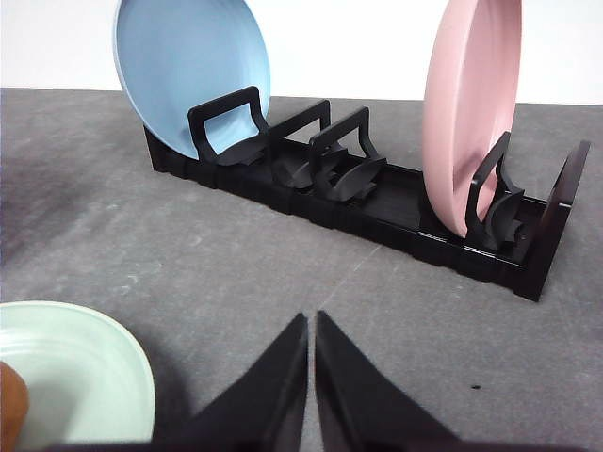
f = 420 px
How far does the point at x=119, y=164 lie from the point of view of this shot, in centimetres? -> Approximately 49.9 centimetres.
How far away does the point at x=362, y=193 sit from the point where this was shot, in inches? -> Approximately 16.2 inches.
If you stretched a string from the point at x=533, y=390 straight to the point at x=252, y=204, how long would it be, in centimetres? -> Approximately 27.9 centimetres.
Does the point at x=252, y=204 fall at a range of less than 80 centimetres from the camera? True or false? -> True.
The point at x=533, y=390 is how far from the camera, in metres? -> Approximately 0.240 metres.
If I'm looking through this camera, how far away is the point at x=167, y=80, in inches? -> Approximately 17.3 inches.
